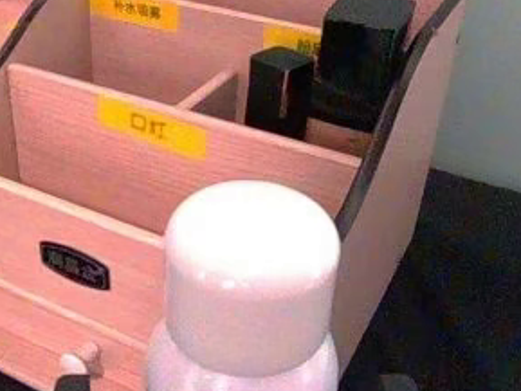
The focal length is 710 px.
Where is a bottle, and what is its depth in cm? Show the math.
Location: (242, 381)
Endpoints: (148, 364), (338, 367)
Apparent size = √((338 − 148)² + (367 − 364)²) = 190 px
Physical size ≈ 4.1 cm
Depth = focal length × physical size ÷ apparent size = 710 × 4.1 ÷ 190 = 15.3 cm
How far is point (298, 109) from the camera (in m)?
0.28
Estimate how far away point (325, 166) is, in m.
0.25
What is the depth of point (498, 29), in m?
0.40
